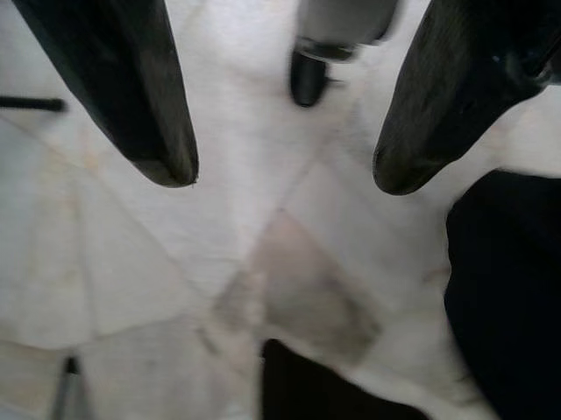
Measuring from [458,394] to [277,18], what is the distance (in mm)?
875

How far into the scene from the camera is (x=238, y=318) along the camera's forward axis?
651mm

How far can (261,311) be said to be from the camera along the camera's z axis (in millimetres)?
651

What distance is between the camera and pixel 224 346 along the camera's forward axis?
66.2cm

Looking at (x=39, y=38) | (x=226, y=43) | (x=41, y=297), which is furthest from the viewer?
(x=41, y=297)

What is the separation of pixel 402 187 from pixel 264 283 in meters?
0.568

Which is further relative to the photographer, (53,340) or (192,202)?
(53,340)

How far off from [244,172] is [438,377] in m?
0.632

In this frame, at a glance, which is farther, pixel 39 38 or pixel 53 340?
pixel 53 340

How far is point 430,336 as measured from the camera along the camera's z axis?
763mm

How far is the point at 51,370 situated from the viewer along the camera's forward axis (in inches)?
30.25

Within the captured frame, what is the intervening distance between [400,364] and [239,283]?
412mm

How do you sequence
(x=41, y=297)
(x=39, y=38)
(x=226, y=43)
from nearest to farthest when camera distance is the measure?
(x=39, y=38) → (x=226, y=43) → (x=41, y=297)

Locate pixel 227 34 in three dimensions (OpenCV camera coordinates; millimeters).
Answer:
(-91, -308, 589)

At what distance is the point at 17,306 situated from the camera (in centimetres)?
73.5

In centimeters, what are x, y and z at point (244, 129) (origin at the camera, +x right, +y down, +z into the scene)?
(-6.5, -15.0, 60.9)

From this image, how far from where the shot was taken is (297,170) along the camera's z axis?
0.623m

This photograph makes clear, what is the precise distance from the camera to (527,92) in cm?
6.6

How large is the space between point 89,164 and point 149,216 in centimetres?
13.6

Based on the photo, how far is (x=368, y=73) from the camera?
2.000ft

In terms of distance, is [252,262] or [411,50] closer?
[411,50]

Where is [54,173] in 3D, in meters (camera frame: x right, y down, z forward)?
(-0.400, -0.074, 0.612)

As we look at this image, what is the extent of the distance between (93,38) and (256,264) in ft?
1.916
